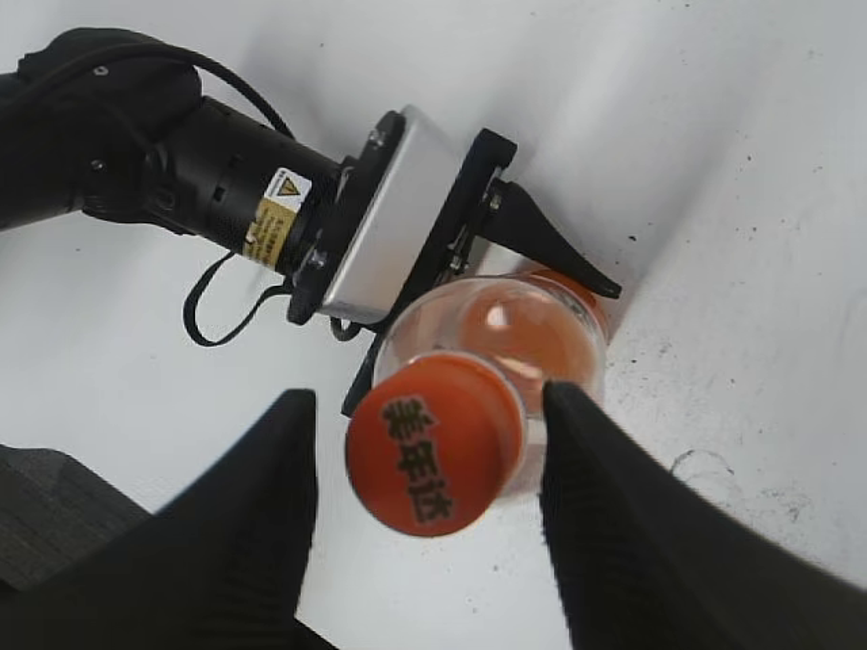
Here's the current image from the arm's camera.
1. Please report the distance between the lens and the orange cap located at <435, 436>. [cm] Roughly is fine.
11 cm
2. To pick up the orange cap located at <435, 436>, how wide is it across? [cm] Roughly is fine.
3 cm
